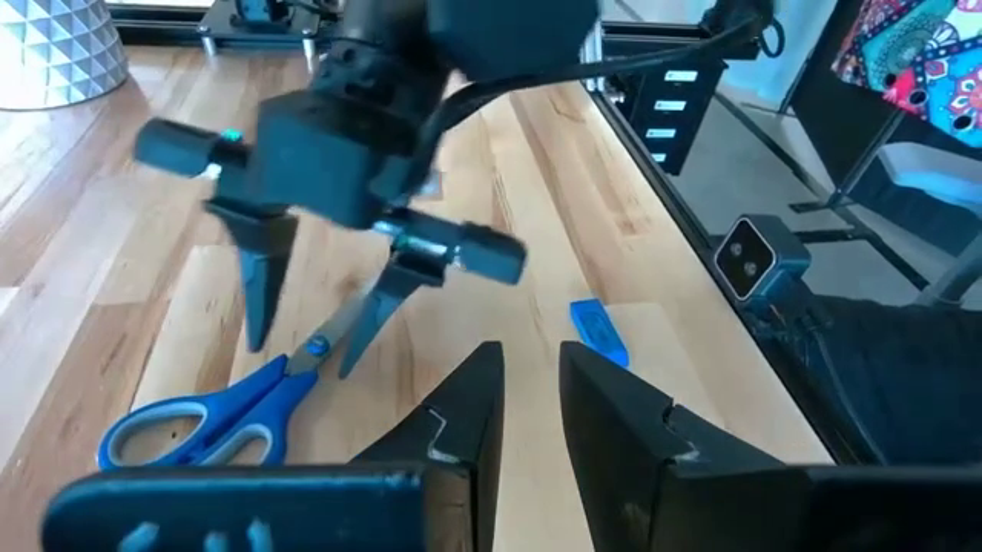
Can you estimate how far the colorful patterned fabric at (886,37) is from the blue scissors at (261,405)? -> Roughly 2370 millimeters.
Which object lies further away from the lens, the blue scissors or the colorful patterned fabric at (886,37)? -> It would be the colorful patterned fabric.
